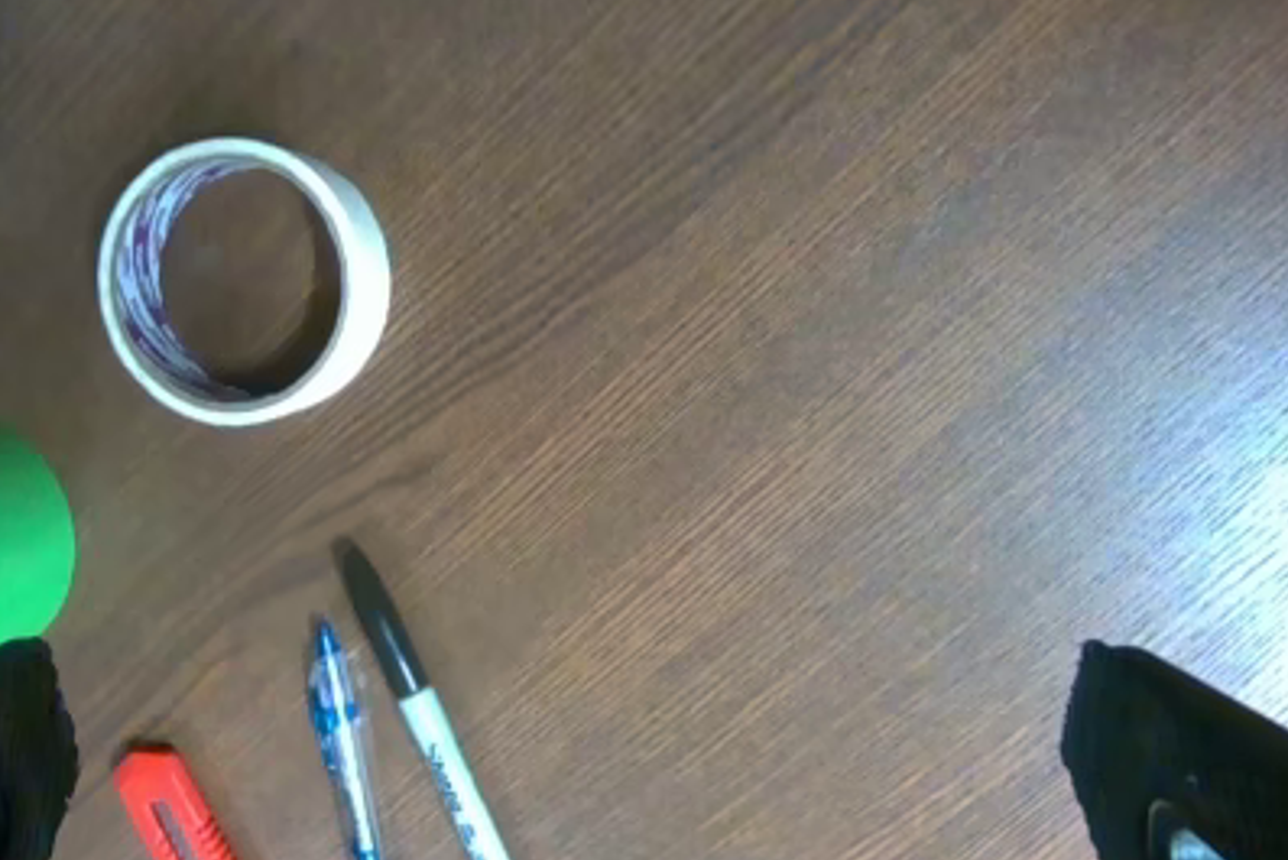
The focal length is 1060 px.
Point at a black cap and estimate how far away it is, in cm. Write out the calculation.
Location: (361, 576)
Edges: (342, 538), (413, 691)
Size in the image = √((413 − 342)² + (691 − 538)²) = 169 px
True size ≈ 5.5 cm
Depth = focal length × true size ÷ size in the image = 1060 × 5.5 ÷ 169 = 34.5 cm
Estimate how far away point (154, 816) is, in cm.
36.4
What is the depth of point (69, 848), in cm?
37.9
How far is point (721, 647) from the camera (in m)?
0.334
